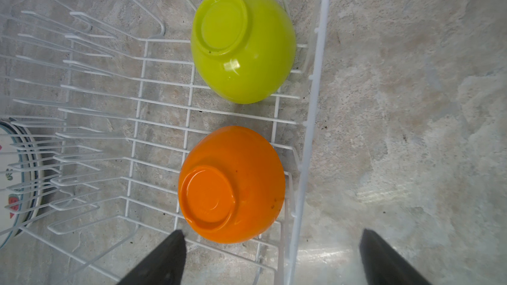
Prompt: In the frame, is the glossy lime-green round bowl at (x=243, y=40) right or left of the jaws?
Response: Left.

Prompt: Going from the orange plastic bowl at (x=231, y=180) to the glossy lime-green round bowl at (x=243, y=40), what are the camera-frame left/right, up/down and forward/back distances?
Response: 1.1cm to the right, 11.0cm up and 0.8cm back.

